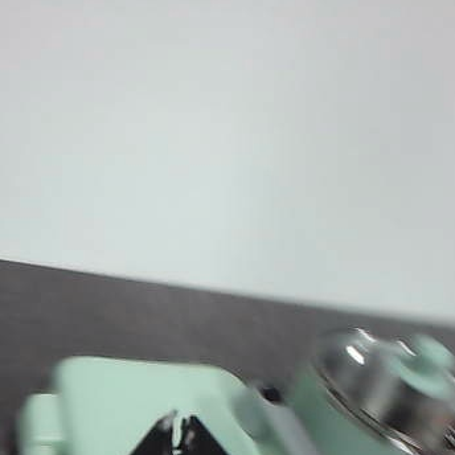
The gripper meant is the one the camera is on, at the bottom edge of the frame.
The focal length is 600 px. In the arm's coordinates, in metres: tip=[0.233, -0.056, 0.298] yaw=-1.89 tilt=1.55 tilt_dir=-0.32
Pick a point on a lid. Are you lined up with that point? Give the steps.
Lid: pixel (398, 388)
Going straight down, the gripper lands: below the picture
Offset right in the picture ≈ 0.208 m
Offset up in the picture ≈ 0.301 m
Picture right, in the arm's axes = (cos(yaw), sin(yaw)) = (cos(-1.89), sin(-1.89)) = (-0.314, -0.949)
Picture up, in the arm's axes = (-sin(yaw), cos(yaw)) = (0.949, -0.314)
Move = offset right · picture right + offset up · picture up = 0.208 · (-0.314, -0.949) + 0.301 · (0.949, -0.314) = (0.220, -0.292) m
New position = tip + move = (0.233, -0.056) + (0.220, -0.292) = (0.453, -0.348) m
Length of the move = √(0.220² + (-0.292)²) = 0.366 m
Lined up (within 0.02 m)? 0.366 ≥ 0.02, so no
